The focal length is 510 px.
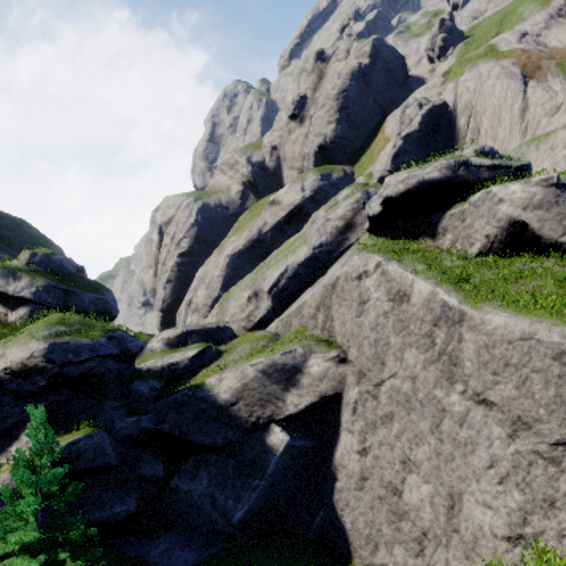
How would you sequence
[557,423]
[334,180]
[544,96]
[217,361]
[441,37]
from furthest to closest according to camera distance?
[441,37] → [334,180] → [544,96] → [217,361] → [557,423]

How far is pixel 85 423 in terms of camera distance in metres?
26.0

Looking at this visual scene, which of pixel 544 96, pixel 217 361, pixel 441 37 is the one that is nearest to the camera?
pixel 217 361

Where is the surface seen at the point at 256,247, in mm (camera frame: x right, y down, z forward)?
(-2911, -4234, 62641)

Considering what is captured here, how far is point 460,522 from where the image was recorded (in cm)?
2121

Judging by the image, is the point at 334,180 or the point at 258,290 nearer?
the point at 258,290

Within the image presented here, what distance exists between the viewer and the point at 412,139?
167ft

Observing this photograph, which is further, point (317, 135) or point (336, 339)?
point (317, 135)

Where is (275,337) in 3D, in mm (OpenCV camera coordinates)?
(-361, 3971, 36257)

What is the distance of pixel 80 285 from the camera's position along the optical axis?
126 feet

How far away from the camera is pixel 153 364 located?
33934mm

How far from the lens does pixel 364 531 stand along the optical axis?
91.7ft

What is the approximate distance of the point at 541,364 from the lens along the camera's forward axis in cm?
1809

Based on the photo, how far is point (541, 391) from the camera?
1803 cm

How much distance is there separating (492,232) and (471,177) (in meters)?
4.24

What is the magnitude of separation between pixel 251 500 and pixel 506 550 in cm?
1545

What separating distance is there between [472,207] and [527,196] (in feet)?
9.30

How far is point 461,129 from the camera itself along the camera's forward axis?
5190cm

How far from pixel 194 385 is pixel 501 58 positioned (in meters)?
46.6

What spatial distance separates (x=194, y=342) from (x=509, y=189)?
74.9 ft

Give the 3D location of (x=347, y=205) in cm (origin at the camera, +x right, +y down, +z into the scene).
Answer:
(584, -670, 4478)

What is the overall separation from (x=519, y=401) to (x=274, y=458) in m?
16.1

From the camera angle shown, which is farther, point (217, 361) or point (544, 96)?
point (544, 96)
